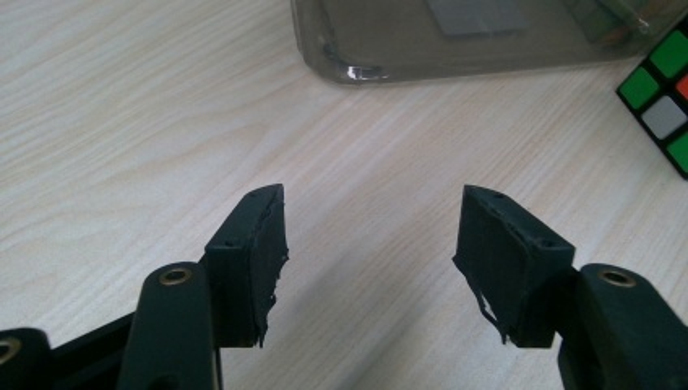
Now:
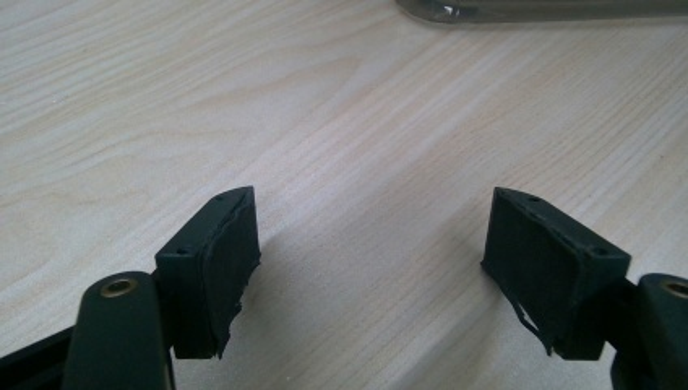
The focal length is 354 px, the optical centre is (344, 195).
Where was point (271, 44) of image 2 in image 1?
[184, 112]
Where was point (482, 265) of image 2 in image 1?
on the gripper
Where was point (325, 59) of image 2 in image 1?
[235, 126]
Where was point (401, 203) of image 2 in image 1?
[298, 271]
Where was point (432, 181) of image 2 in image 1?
[328, 246]
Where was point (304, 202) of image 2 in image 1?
hidden
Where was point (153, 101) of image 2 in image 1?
[64, 179]
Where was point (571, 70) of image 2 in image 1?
[462, 126]
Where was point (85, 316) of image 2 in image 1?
on the gripper
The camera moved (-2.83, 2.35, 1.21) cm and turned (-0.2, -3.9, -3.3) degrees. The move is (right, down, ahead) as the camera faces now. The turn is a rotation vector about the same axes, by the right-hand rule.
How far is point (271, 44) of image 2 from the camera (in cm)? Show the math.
Same point in image 1: (184, 112)
Lens distortion: small
Without the rotation = (184, 112) rotated by (0.2, 3.9, 3.3) degrees = (217, 105)
Disparity in y = 105 - 44 = 61 px
Pixels from centre = 105 - 195 = -90 px
Depth = (focal length · move down - pixels from centre · move ahead) / disparity = (354 · 2.35 - (-90) · 1.21) / 61 = (831.9 - (-108.9)) / 61 = 940.8 / 61 = 15.4 cm
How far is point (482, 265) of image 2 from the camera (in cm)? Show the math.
Same point in image 1: it moves with the camera, so can't triangulate
Estimated depth ≈ 10.7 cm
